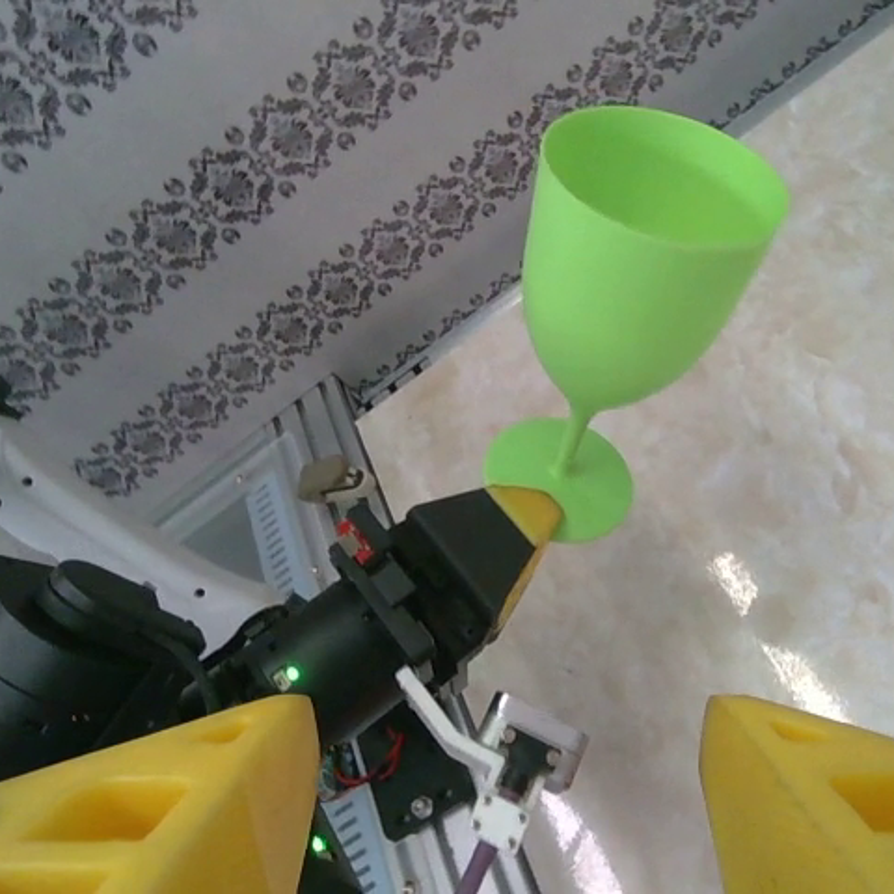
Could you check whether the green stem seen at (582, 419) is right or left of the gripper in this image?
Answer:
Right.
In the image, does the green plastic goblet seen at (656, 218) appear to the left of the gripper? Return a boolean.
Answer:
False
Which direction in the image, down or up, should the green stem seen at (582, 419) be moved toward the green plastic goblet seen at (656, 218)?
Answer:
Up.
